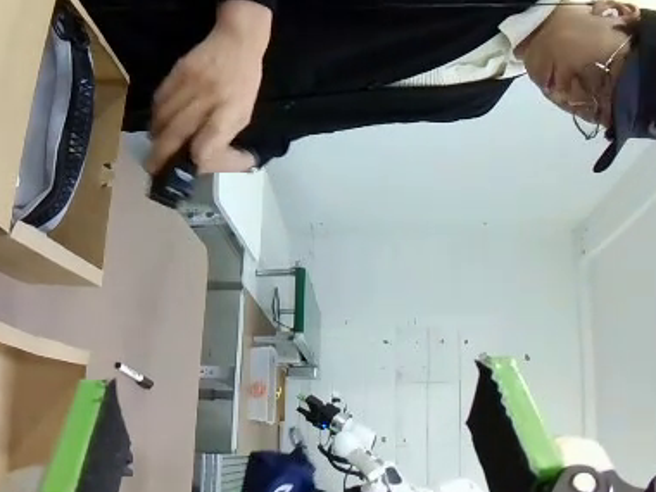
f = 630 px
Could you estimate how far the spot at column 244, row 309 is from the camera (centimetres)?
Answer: I'd say 221.7 cm.
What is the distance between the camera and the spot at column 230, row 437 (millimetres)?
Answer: 2062 mm, roughly.
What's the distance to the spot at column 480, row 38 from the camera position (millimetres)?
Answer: Roughly 747 mm from the viewpoint.
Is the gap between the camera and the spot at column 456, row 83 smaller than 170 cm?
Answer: Yes
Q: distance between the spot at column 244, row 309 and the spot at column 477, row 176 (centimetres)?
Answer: About 190.3 cm, straight-line.
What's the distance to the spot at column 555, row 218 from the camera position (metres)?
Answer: Estimated at 3.857 m.
